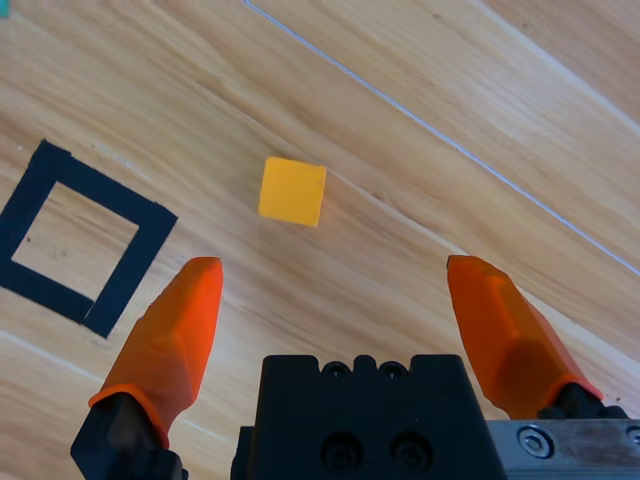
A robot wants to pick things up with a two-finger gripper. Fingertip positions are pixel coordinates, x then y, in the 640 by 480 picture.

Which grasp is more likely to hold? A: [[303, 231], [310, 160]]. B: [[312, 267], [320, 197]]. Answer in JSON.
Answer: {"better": "A", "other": "finger_hits_object"}

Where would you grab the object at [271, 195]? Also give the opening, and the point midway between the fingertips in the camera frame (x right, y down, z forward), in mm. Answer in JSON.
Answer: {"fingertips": [[246, 185], [331, 201]], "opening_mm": 61, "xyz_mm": [-21, -39, 278]}

